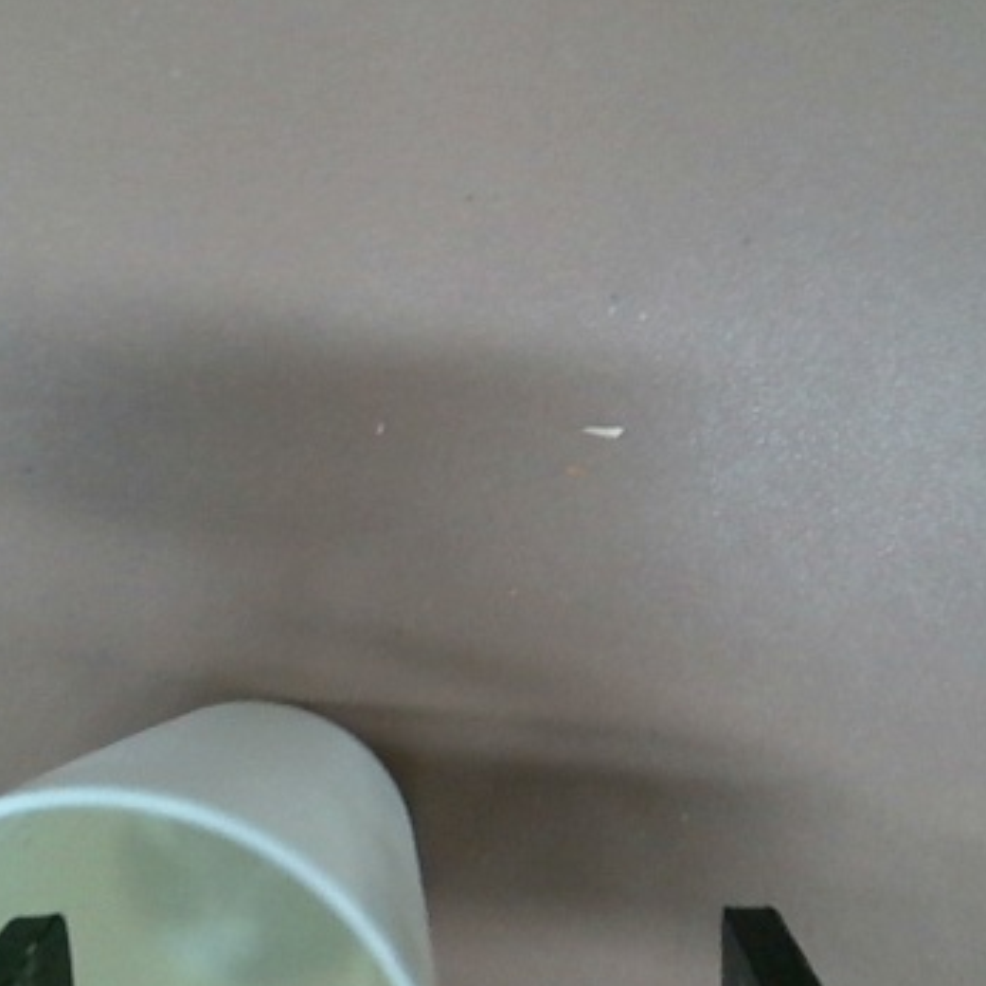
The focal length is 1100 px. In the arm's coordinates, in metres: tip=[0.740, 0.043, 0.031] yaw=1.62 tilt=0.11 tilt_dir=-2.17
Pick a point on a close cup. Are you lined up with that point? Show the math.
Close cup: at (268, 981)
Going straight down, the gripper lands at: (414, 878)
Gap right in the image ~ -0.028 m
Gap up in the image ~ -0.024 m
Image right, in the arm's axes = (cos(yaw), sin(yaw)) = (cos(1.62), sin(1.62)) = (-0.049, 0.999)
Image up, in the arm's axes = (-sin(yaw), cos(yaw)) = (-0.999, -0.049)
Move = gap right * image right + gap up * image up = -0.028 * (-0.049, 0.999) + (-0.024) * (-0.999, -0.049) = (0.025, -0.027) m
Goal = tip + move = (0.740, 0.043) + (0.025, -0.027) = (0.765, 0.016) m
Length of the move = sqrt(0.025**2 + (-0.027)**2) = 0.037 m
Lined up (within 0.02 m)? 0.037 >= 0.02, so no
